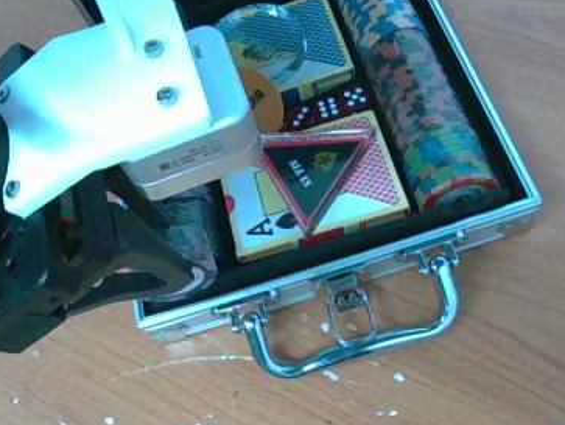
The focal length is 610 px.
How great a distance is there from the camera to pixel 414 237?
292 millimetres

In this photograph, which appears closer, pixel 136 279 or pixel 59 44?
pixel 59 44

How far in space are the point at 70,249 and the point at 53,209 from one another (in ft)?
0.044

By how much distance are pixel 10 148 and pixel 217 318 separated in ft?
0.507

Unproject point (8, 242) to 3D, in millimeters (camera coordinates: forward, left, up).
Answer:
(184, 84, -9)

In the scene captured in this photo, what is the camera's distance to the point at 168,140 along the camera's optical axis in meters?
0.170

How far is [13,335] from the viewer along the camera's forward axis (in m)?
0.188

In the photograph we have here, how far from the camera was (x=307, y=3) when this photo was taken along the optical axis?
38.0cm

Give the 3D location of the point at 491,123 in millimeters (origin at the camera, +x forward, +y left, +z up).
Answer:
(313, -106, 45)

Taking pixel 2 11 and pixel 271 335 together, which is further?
pixel 2 11

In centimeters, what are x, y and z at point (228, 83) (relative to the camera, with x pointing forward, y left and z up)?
(17.7, 1.6, 3.7)

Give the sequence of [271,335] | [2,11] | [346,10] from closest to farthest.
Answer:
1. [271,335]
2. [346,10]
3. [2,11]

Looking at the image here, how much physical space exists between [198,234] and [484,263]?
147 mm

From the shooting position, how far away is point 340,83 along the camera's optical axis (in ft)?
1.184

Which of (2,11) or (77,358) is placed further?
(2,11)

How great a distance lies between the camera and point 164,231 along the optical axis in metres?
0.272

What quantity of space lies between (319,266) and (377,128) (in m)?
0.087

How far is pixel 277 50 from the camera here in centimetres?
36.1

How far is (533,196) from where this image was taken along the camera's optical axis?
291mm

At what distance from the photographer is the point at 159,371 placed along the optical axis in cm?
32.0

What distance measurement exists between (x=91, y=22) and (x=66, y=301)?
0.860ft

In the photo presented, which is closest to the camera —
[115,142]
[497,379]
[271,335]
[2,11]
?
[115,142]

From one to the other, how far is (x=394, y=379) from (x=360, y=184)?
0.099m
